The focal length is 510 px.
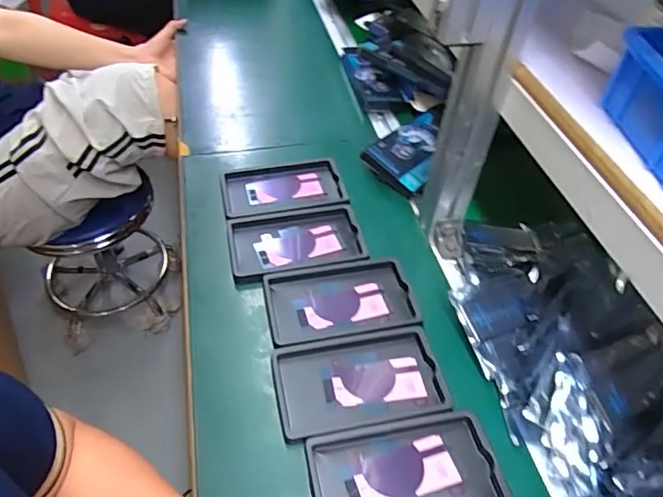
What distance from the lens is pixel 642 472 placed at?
40.7cm

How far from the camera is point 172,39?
96.3cm

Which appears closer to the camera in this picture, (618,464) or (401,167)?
(618,464)

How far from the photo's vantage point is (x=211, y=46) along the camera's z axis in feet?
3.116

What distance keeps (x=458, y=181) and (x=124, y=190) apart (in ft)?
2.253

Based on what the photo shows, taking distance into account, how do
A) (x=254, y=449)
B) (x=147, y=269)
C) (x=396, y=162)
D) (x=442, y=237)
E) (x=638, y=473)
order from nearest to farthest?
(x=638, y=473) → (x=254, y=449) → (x=442, y=237) → (x=396, y=162) → (x=147, y=269)

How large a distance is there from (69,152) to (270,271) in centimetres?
50.1

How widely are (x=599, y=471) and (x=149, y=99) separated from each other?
32.32 inches

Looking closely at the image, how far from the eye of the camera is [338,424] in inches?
18.47

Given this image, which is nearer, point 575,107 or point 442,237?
point 575,107

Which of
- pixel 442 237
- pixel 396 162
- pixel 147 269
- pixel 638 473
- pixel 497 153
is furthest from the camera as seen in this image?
pixel 147 269

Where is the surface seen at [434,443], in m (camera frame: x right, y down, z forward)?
(0.092, 0.175, 0.466)

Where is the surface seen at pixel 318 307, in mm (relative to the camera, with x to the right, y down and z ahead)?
(-15, 65, 562)

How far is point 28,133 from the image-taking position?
841mm

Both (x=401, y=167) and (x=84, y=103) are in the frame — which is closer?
(x=401, y=167)

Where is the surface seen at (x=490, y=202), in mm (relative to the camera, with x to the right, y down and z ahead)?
(257, -75, 843)

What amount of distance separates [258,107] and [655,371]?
70.0 centimetres

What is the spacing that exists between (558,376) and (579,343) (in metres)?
0.046

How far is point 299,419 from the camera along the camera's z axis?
1.546 feet

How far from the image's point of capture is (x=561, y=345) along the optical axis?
1.640ft

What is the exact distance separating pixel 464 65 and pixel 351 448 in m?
0.367

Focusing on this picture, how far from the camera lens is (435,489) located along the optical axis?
44.2 centimetres

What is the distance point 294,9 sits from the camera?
109.2 centimetres
